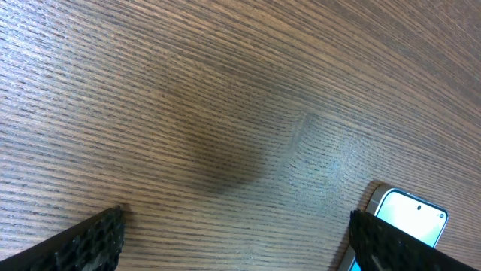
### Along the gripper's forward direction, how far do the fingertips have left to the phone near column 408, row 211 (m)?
0.047 meters

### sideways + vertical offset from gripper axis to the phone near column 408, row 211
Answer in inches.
4.2 inches right, 1.5 inches down

